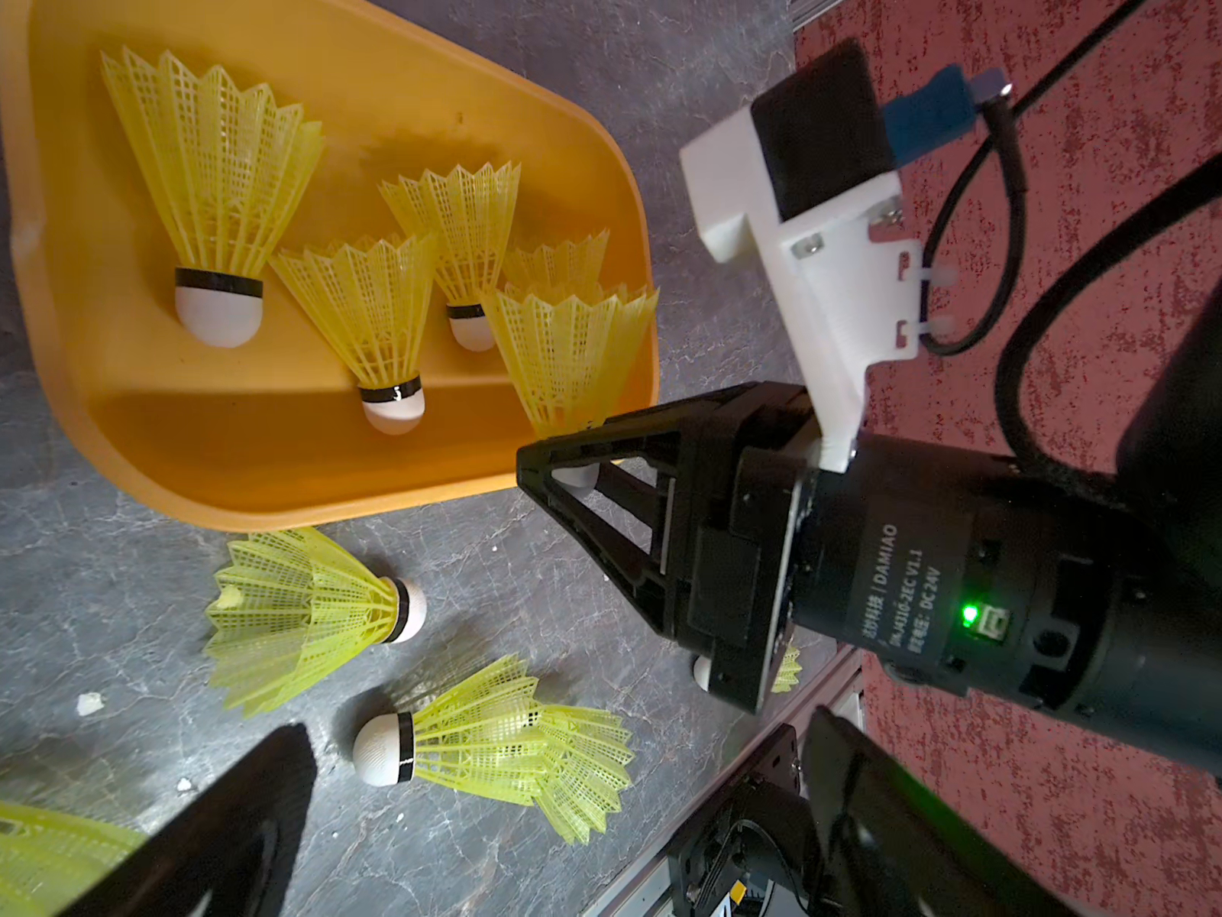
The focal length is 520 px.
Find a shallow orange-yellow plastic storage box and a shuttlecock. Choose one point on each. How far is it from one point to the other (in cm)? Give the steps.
Shallow orange-yellow plastic storage box: at (238, 437), depth ≈ 20.2 cm
Shuttlecock: at (227, 154), depth ≈ 16.1 cm
Gap across the image ≈ 8.5 cm
Depth gap = 20.2 − 16.1 = 4.1 cm
Straight-line distance = √(gap across the image² + depth gap²) = √(8.5² + 4.1²) = 9.4 cm
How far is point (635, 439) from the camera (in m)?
0.157
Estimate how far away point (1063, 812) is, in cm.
53.6
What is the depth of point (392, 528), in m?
0.248
